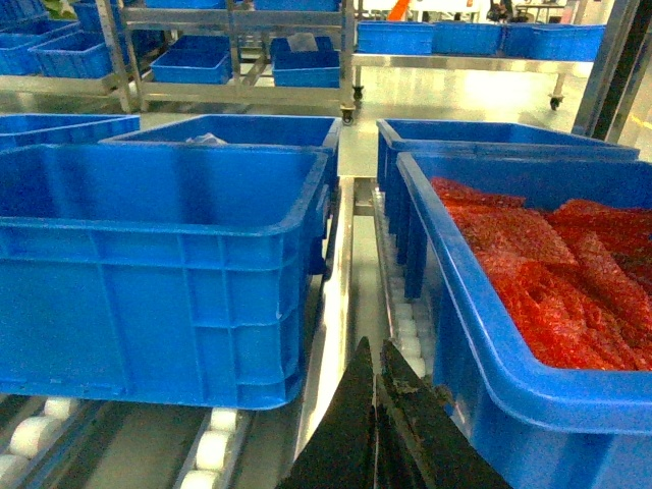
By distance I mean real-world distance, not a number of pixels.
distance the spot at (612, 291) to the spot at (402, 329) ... 21.9 centimeters
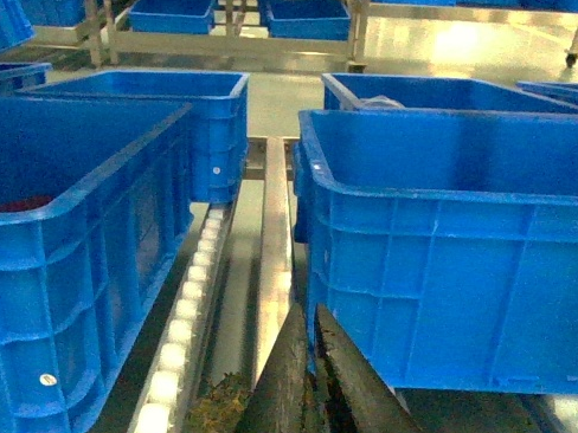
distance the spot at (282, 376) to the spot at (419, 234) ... 25.8 centimeters
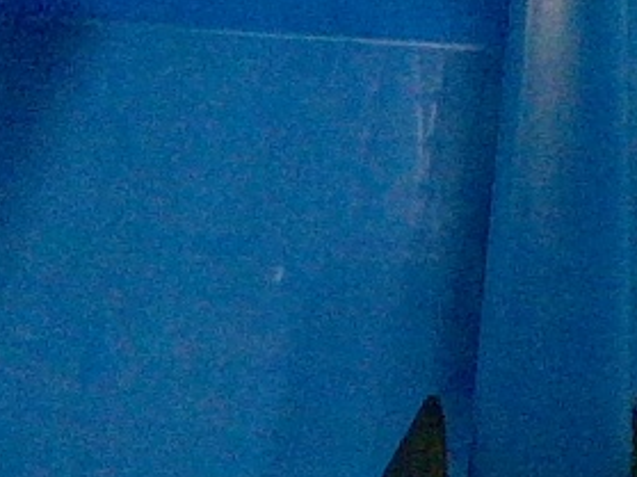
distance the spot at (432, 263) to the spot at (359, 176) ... 4.0 centimeters
